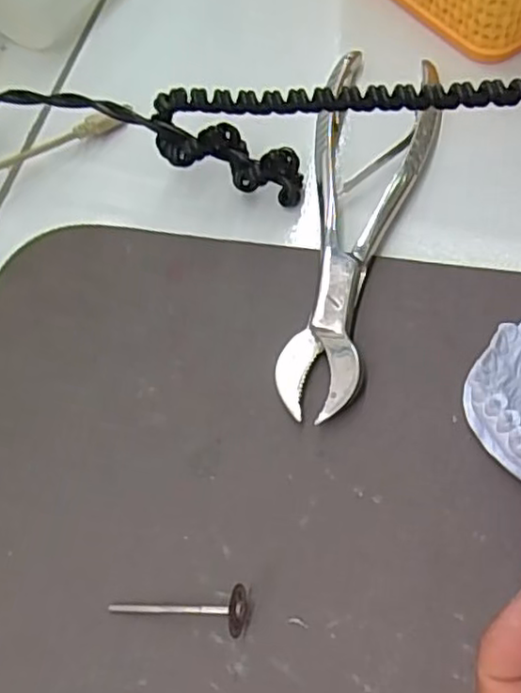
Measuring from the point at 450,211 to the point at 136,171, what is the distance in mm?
143

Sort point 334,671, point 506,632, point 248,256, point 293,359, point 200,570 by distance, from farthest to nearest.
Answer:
point 248,256 > point 293,359 > point 200,570 > point 334,671 > point 506,632

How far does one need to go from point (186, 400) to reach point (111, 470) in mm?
36

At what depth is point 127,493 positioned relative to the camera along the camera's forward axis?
0.781 feet

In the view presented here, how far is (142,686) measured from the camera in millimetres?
206

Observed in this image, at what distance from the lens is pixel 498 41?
1.037 feet

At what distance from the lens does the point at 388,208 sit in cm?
28.3

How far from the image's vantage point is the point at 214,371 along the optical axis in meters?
0.26

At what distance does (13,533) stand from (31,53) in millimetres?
249

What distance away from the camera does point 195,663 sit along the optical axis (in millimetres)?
209

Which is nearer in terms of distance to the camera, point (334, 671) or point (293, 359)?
point (334, 671)

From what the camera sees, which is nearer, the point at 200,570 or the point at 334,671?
the point at 334,671

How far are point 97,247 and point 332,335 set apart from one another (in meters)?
0.11

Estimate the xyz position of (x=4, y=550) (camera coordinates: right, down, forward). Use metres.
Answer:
(-0.083, 0.069, 0.234)

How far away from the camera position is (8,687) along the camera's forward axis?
0.21 meters

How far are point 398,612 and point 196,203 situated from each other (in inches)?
7.56

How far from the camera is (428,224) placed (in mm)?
283

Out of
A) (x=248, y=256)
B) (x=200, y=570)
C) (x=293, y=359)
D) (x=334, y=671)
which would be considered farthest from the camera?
(x=248, y=256)

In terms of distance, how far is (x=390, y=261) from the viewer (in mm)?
274

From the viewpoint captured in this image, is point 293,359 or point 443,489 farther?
point 293,359

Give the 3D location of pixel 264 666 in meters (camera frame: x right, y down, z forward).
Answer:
(0.002, 0.100, 0.205)

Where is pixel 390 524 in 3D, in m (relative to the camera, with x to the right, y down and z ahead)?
(0.046, 0.062, 0.222)

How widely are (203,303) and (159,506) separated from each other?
0.08 metres
